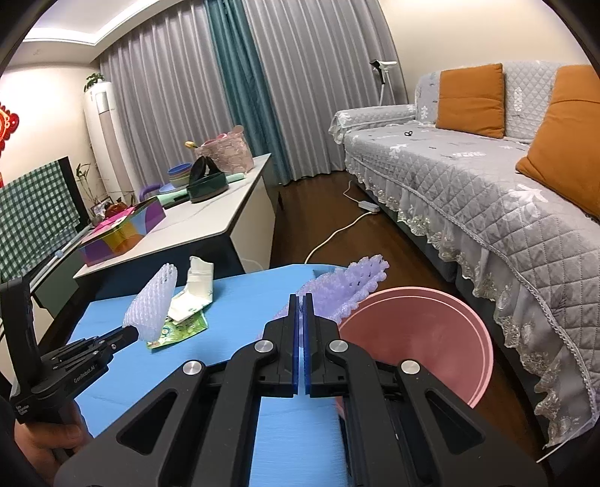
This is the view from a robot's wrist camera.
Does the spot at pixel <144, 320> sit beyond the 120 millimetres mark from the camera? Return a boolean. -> true
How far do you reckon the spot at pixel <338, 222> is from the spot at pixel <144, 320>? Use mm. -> Estimated: 1134 millimetres.
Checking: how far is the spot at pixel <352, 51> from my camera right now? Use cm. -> Its depth is about 156.9 centimetres.
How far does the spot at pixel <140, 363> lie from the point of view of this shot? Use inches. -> Close to 11.1 inches.
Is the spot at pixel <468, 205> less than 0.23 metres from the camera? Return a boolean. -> false
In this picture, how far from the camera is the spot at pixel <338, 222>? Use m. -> Roughly 1.246 metres.
